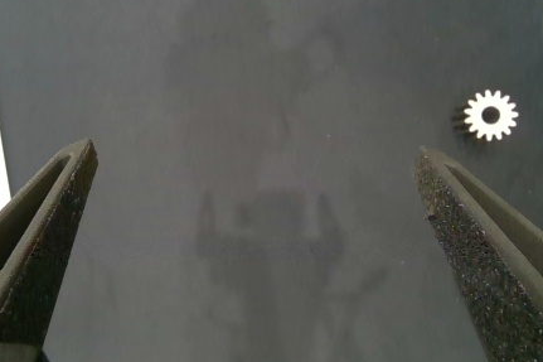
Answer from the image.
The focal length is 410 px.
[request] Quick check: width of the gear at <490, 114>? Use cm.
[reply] 4.1 centimetres
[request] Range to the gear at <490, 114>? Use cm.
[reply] 35.0 centimetres
